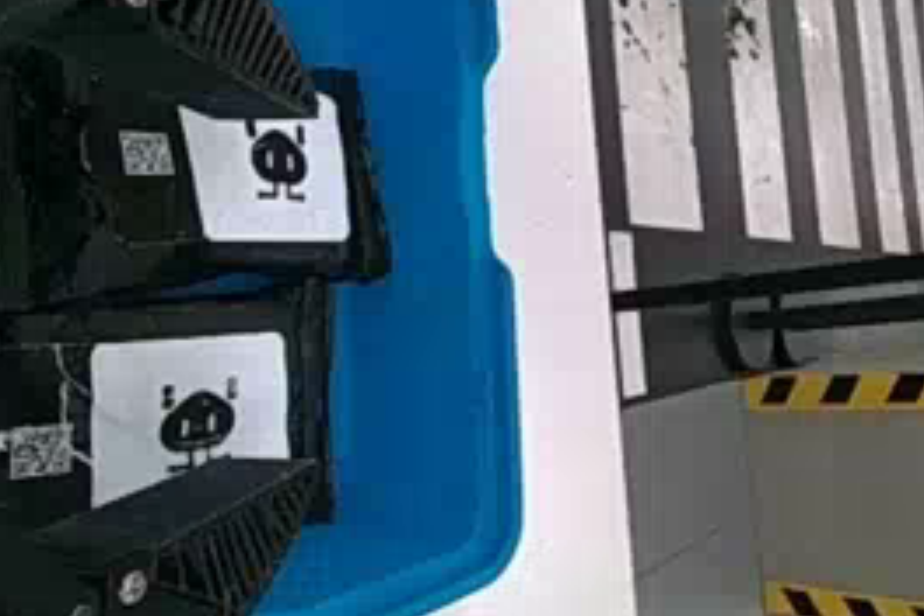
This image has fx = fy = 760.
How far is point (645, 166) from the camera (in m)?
2.060
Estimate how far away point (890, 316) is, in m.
2.396
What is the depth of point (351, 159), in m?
0.292
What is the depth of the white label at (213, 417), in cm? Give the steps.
Actual size: about 6.0 cm
Opposite edges: (91, 426), (287, 412)
Size in the image = sqrt((287 - 91)^2 + (426 - 412)^2) = 196 px
Depth = focal length * actual size / size in the image = 760 * 6.0 / 196 = 23.3 cm
